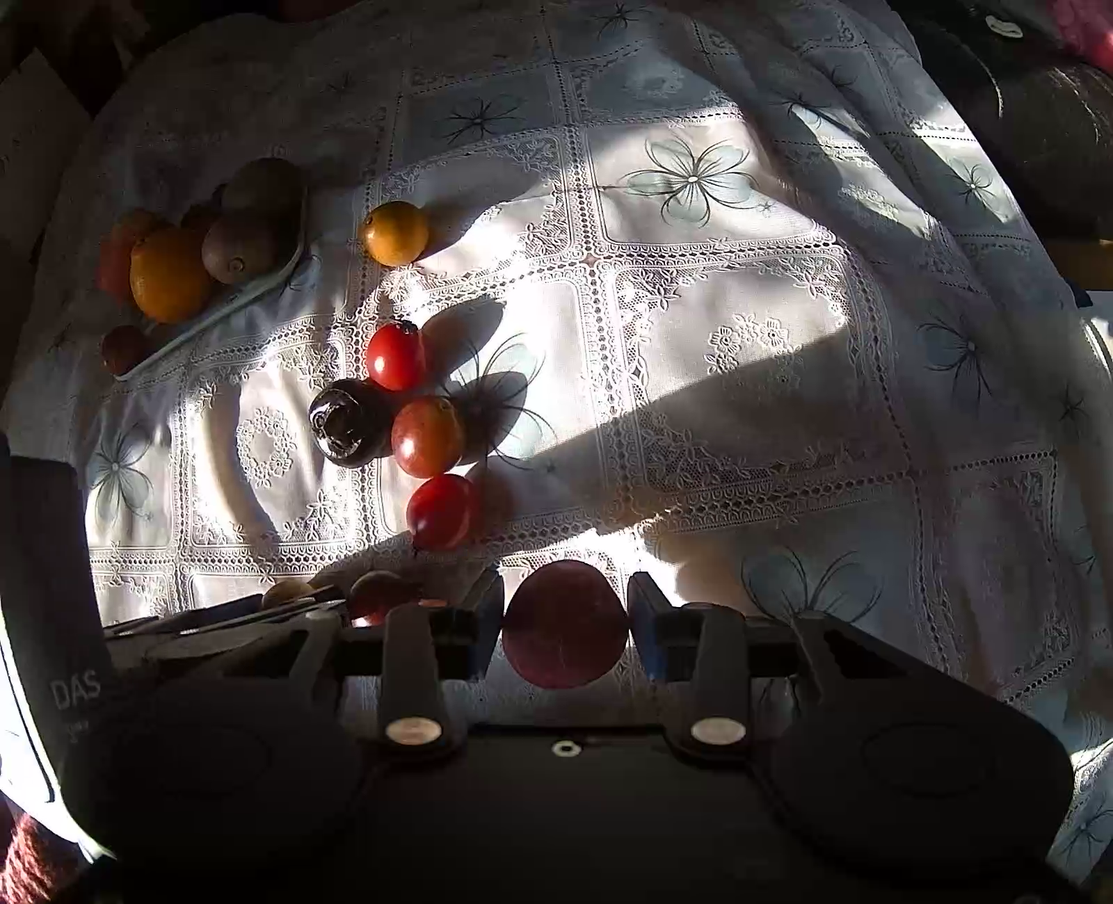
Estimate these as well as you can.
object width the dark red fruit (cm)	3
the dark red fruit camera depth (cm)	13
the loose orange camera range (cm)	25
